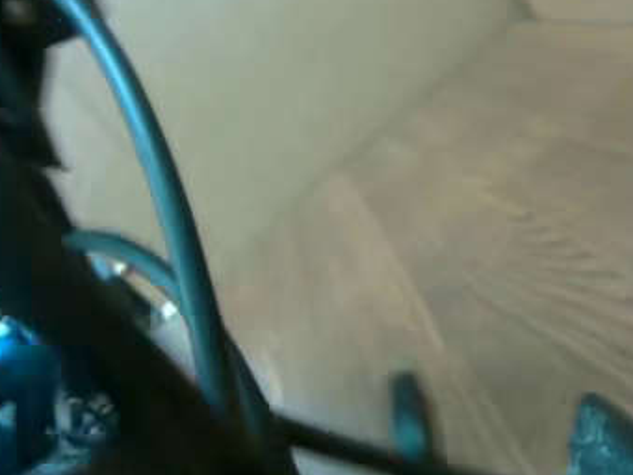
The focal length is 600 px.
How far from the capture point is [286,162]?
3.146ft

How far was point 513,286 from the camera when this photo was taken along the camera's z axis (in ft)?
1.498

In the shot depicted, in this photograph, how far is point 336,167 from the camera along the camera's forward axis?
38.28 inches

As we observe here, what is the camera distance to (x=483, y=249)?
521 millimetres

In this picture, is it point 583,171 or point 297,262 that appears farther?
point 297,262

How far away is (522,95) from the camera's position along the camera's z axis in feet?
2.296

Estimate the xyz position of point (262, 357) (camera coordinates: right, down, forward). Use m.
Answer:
(-0.056, 0.129, 0.675)

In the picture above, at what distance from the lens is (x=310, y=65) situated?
0.913 metres

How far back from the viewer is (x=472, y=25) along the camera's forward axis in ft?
3.017

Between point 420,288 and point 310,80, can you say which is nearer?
point 420,288

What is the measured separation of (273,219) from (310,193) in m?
0.073

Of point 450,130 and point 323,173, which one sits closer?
point 450,130

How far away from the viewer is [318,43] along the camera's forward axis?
2.959 feet

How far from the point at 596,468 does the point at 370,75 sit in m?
0.896

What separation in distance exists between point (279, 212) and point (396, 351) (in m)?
0.512

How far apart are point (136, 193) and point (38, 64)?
2.577 feet

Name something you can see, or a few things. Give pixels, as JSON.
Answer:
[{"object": "cable", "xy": [353, 446]}]

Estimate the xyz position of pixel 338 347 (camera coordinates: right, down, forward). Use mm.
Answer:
(23, 103, 576)
